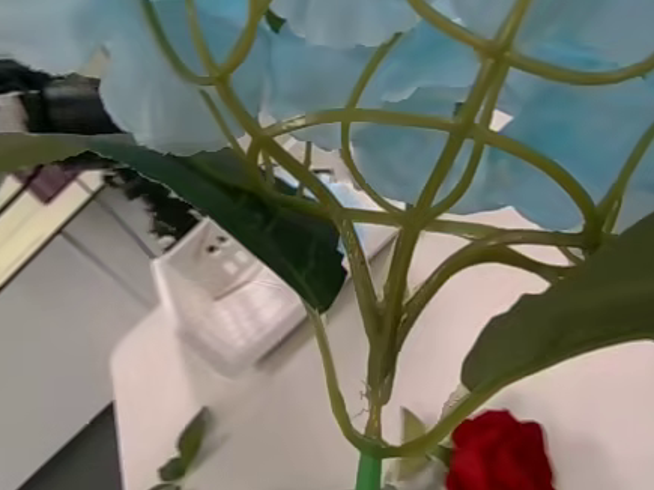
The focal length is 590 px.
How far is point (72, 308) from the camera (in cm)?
242.5
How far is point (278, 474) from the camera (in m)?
0.606
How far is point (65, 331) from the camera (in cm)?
245.1
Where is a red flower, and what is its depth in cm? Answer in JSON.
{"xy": [499, 471], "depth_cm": 39.2}
